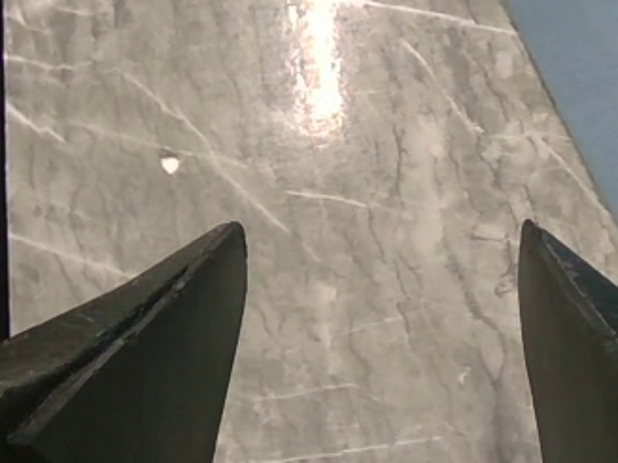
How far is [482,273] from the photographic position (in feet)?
0.86

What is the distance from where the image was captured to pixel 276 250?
0.933 feet

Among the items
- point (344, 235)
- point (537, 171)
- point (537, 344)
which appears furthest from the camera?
point (344, 235)

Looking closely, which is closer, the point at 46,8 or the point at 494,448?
the point at 494,448

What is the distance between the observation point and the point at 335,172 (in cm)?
27.9

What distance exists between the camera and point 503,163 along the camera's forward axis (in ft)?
0.85

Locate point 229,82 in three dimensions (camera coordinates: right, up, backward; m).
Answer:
(-0.031, 0.059, -0.292)

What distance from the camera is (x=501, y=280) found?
0.26 metres

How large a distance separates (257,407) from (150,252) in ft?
0.24

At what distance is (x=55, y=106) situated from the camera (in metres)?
0.31

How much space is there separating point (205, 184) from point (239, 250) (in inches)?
5.83

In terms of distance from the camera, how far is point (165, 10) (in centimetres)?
30.2

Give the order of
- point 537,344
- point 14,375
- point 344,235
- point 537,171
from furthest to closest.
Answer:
1. point 344,235
2. point 537,171
3. point 537,344
4. point 14,375

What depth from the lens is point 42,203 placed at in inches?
12.37

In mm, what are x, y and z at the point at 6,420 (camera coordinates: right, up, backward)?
(-25, -16, -68)

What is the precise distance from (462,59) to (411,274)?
81 mm

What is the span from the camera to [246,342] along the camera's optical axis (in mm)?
287

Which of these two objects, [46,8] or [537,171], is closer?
[537,171]

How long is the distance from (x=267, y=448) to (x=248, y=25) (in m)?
0.16

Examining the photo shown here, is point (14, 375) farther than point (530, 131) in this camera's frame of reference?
No

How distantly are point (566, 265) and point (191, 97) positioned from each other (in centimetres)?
21.0

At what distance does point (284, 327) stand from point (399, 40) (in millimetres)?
115

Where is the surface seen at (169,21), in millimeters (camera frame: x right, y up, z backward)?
(-56, 85, -301)
